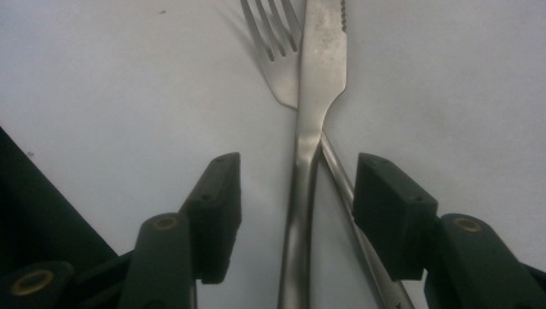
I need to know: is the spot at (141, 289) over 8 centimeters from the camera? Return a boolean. False
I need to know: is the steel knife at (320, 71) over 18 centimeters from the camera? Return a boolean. False
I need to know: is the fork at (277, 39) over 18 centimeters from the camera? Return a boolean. False
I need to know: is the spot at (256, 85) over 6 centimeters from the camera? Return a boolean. True
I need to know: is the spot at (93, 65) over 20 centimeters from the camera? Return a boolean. False
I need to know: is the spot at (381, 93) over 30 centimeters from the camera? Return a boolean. False
